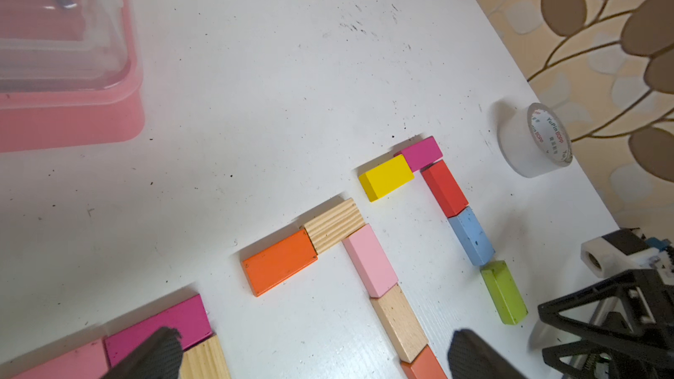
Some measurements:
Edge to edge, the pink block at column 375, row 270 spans 3.1 cm.
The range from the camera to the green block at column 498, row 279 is 32.5 cm.
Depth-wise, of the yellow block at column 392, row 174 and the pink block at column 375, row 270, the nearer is the pink block.
